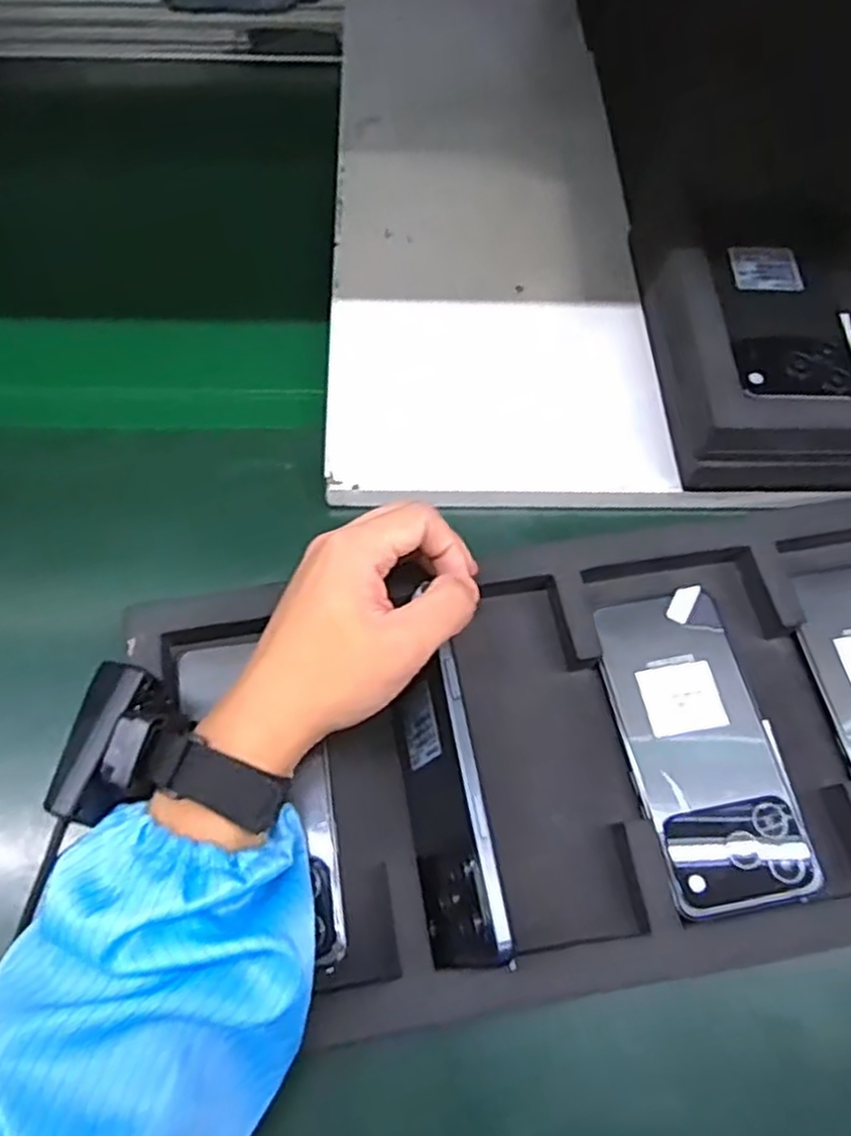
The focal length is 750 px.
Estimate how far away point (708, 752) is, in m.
0.390
